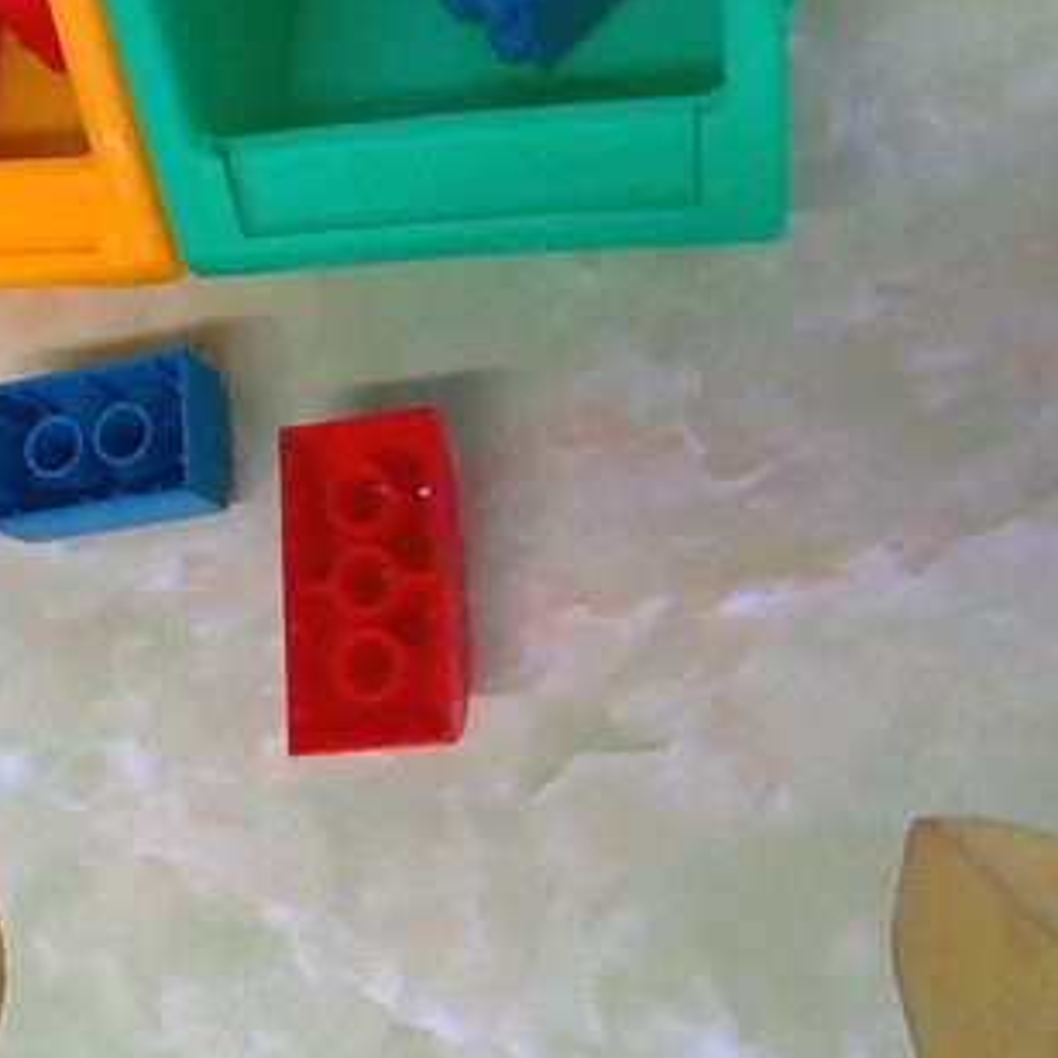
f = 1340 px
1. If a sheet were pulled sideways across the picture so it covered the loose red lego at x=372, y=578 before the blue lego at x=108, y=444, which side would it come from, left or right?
Right.
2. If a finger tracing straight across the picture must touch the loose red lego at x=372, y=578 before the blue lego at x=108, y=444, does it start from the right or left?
Right.
